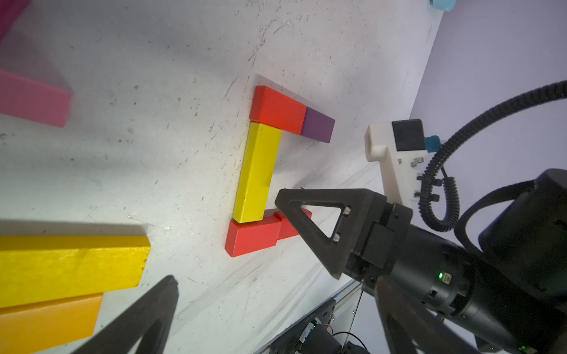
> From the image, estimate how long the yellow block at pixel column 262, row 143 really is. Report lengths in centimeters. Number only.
8.8
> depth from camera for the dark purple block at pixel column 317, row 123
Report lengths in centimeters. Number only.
23.0
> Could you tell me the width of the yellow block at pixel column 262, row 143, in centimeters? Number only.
3.1
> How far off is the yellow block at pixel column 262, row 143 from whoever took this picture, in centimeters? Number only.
18.2
